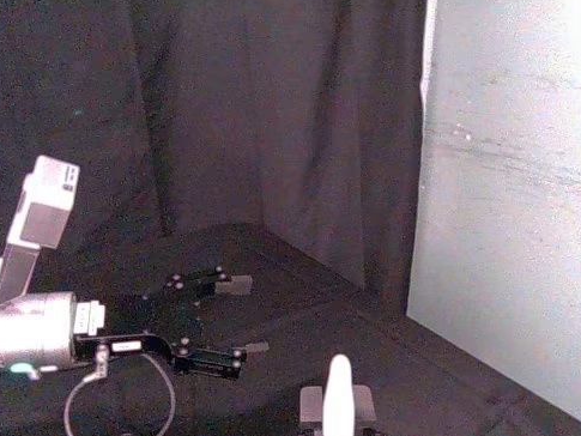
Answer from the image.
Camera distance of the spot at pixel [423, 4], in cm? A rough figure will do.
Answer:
Looks like 82cm.
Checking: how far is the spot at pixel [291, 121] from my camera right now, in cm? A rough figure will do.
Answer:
Estimated at 87cm.
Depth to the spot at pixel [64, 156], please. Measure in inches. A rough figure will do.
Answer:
29in.
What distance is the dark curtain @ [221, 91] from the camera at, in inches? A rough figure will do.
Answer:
Its depth is about 32in.
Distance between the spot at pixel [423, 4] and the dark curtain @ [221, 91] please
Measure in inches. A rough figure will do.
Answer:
Somewhere around 15in.
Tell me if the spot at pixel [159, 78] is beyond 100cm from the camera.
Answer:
no
